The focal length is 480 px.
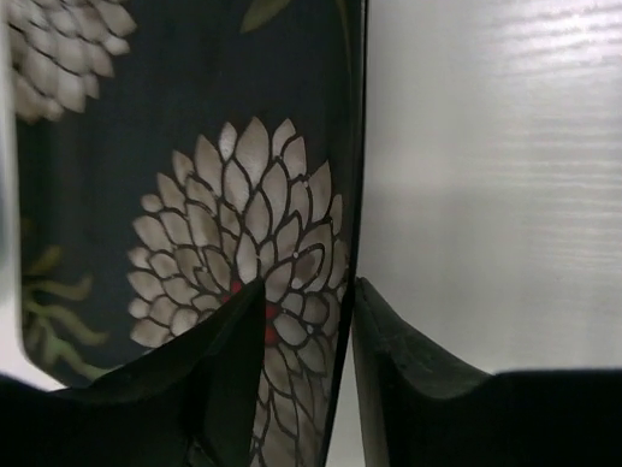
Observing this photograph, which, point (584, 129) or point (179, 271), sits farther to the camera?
point (179, 271)

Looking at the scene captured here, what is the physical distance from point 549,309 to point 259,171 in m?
0.111

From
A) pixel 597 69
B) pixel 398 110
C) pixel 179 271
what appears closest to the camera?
pixel 597 69

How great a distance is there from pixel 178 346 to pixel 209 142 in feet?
0.338

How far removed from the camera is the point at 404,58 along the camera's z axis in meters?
0.165

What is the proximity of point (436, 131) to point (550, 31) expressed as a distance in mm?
47

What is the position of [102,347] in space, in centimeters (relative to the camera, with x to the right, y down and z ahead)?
(-9.6, 5.3, 22.2)

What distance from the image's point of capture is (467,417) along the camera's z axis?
0.041 metres

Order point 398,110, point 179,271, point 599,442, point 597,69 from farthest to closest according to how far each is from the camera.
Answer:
1. point 179,271
2. point 398,110
3. point 597,69
4. point 599,442

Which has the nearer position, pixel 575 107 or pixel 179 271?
pixel 575 107

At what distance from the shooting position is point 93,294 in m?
0.223

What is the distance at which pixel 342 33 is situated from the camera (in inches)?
5.95

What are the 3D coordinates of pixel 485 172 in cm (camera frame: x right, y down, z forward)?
(6.0, -2.1, 16.1)

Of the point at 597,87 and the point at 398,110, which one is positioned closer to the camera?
the point at 597,87

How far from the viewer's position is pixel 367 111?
0.173 m

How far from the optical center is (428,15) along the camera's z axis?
0.160m

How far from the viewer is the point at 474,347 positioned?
172 millimetres

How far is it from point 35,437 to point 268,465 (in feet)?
0.493

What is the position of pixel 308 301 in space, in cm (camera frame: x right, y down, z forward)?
(-0.1, 2.3, 16.2)

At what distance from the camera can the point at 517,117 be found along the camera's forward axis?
155 mm

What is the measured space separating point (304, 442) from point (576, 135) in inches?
5.43

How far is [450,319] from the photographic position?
0.570 feet

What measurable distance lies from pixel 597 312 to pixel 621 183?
0.043 m
